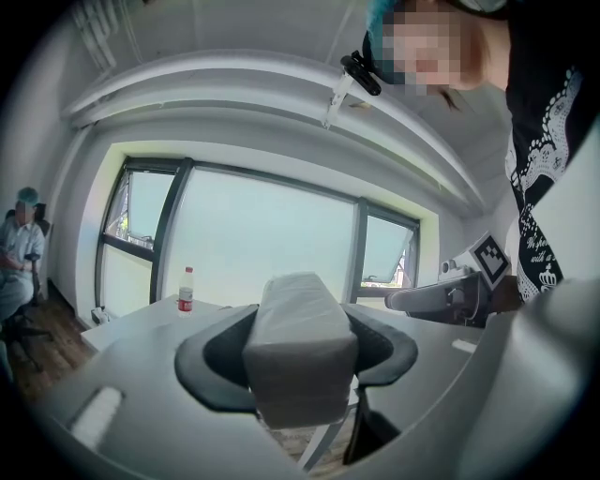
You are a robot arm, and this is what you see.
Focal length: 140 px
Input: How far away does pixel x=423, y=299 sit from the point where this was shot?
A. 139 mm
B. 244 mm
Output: A.
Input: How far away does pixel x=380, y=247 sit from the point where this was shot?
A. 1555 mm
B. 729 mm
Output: A.
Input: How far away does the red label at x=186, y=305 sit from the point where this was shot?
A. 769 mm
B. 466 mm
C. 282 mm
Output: B.
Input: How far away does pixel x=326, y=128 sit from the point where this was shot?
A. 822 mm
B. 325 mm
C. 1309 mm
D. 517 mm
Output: A.
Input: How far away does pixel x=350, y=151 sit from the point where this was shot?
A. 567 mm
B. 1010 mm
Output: B.
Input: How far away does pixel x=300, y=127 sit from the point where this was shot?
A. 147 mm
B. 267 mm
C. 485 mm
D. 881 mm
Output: D.
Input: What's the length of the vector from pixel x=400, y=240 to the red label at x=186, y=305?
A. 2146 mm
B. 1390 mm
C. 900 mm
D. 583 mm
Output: A.
